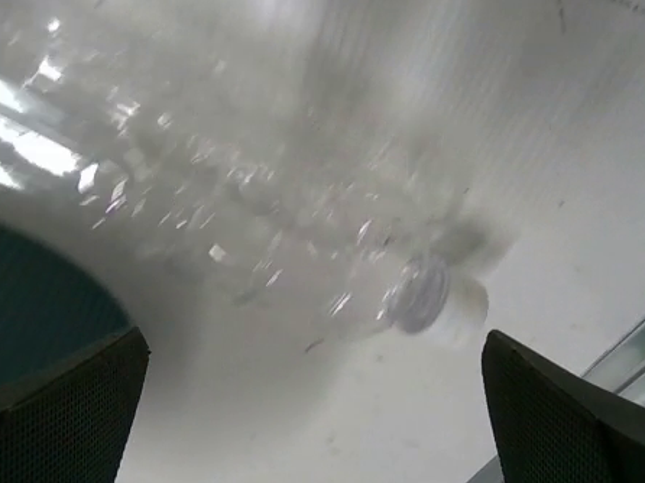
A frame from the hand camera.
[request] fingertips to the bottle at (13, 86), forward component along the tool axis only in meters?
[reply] 0.094m more.
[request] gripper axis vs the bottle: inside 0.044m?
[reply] No
